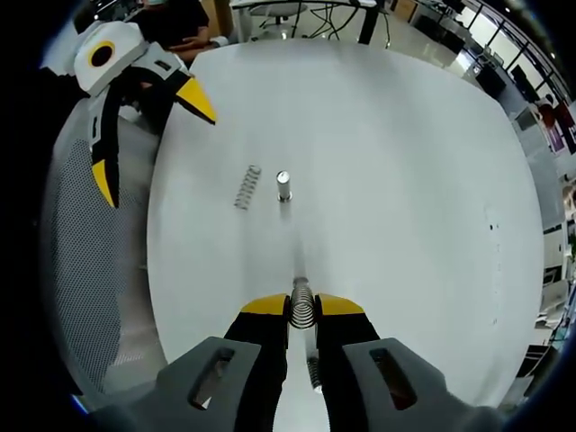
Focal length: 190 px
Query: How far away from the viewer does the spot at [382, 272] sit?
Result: The camera is 8.0 in from the spot at [382, 272].
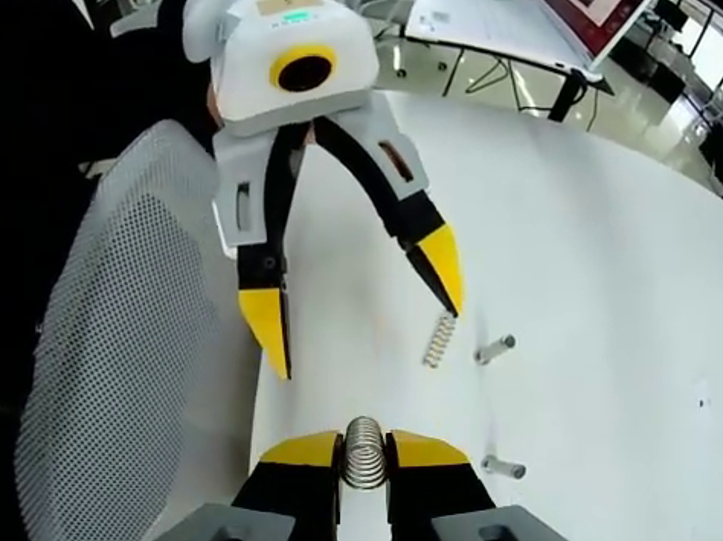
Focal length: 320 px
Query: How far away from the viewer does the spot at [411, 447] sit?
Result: The camera is 3.5 in from the spot at [411, 447].
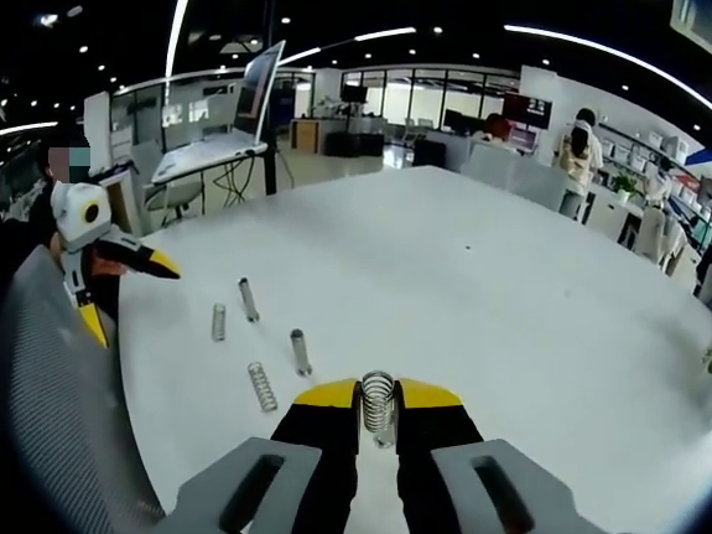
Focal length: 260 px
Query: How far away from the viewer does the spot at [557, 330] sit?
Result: The camera is 11.6 in from the spot at [557, 330].
